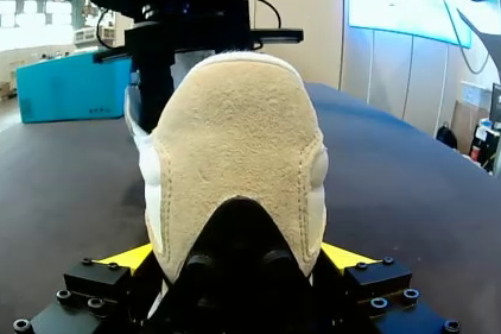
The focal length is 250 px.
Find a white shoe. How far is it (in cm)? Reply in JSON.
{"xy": [236, 133], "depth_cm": 8.3}
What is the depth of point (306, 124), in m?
0.086
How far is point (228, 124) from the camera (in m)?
0.083
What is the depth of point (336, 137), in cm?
37.7
